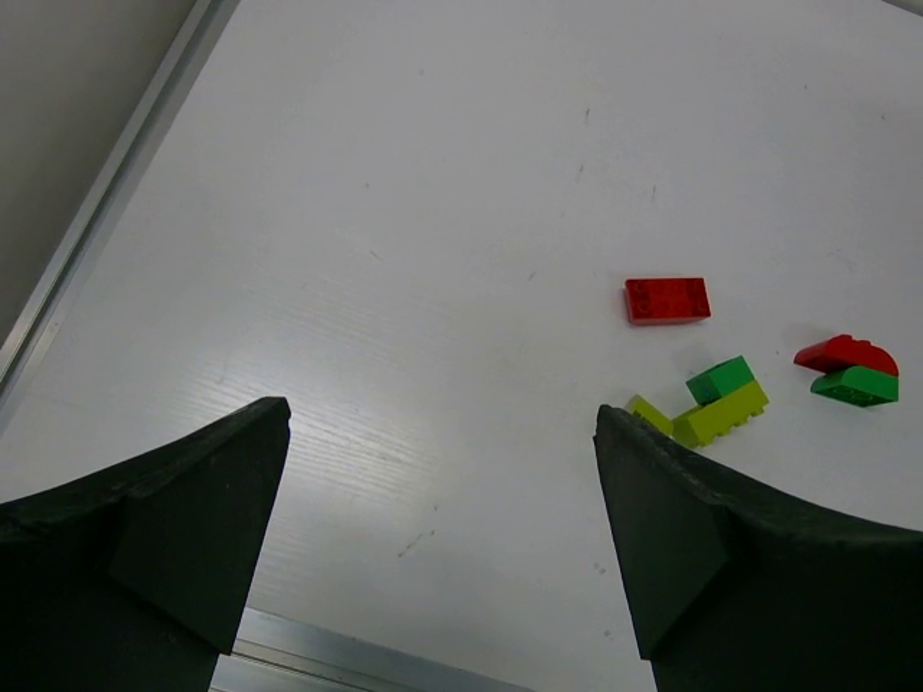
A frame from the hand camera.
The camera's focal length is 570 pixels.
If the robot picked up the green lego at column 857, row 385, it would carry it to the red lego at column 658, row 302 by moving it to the left in the frame.
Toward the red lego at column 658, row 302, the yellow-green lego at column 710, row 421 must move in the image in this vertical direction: up.
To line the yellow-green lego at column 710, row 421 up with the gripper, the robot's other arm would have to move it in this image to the left.
